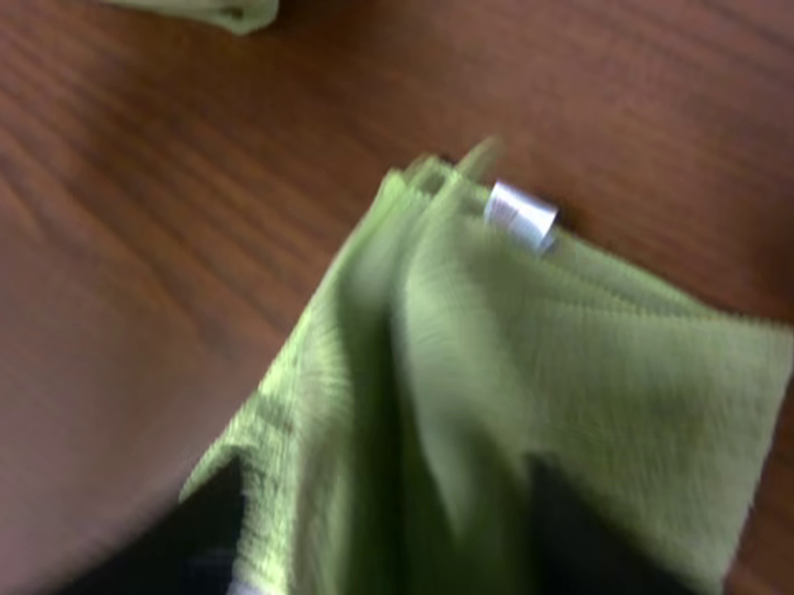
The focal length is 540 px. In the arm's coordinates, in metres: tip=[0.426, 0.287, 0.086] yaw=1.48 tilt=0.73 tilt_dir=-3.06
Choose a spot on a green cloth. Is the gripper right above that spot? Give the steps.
Green cloth: at (480, 354)
Spot straight below the gripper: (419, 476)
Gap right in the picture ~ 0.020 m
Gap up in the picture ~ 0.037 m
Picture right, in the arm's axes = (cos(yaw), sin(yaw)) = (cos(1.48), sin(1.48)) = (0.091, 0.996)
Picture up, in the arm's axes = (-sin(yaw), cos(yaw)) = (-0.996, 0.091)
Move = gap right * picture right + gap up * picture up = 0.020 * (0.091, 0.996) + 0.037 * (-0.996, 0.091) = (-0.035, 0.023) m
Target = tip + move = (0.426, 0.287) + (-0.035, 0.023) = (0.391, 0.310) m
Distance to move = sqrt((-0.035)**2 + 0.023**2) = 0.042 m
Lined up (within 0.02 m)? 0.042 >= 0.02, so no
